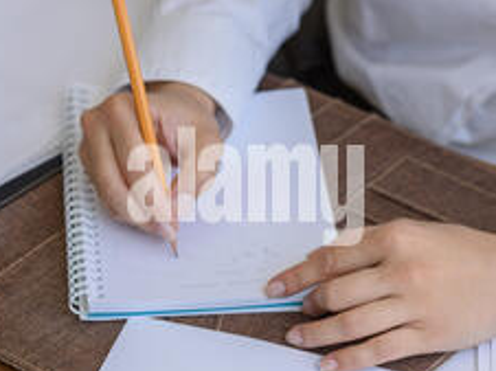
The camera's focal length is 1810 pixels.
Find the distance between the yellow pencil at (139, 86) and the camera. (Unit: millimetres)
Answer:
Somewhere near 1050 mm.
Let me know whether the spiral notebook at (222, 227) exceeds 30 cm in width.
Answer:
No.
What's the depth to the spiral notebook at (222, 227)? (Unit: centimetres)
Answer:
It's roughly 106.0 cm from the lens.
